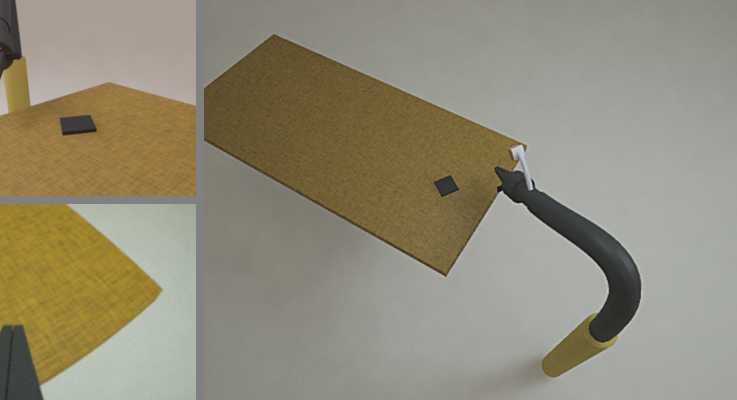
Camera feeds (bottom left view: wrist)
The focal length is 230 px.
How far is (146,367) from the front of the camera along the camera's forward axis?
0.927 m

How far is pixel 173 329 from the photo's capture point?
3.443 ft

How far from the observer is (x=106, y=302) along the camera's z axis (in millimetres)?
251

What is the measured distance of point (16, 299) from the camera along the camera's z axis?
227 millimetres

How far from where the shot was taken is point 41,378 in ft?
0.636

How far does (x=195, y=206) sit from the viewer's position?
67.94 inches

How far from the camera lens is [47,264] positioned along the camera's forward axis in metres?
0.260
